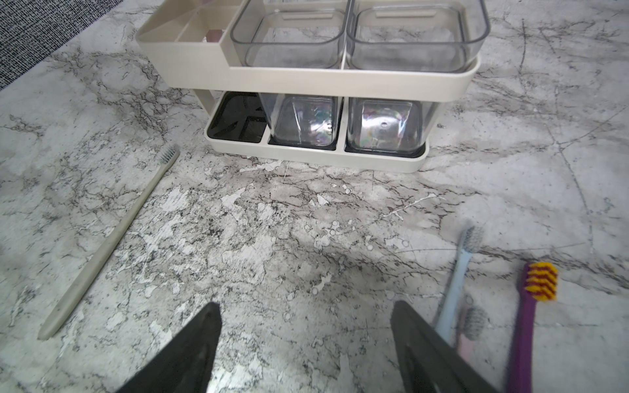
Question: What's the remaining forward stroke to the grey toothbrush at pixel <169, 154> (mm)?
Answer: 175 millimetres

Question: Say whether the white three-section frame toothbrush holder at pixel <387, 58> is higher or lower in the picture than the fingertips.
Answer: higher

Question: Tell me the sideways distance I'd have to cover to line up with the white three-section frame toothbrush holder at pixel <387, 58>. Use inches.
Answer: right by 1.8 inches

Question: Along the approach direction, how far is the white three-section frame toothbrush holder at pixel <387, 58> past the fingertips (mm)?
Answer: 87 millimetres

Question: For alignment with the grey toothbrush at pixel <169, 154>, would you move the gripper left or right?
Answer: left

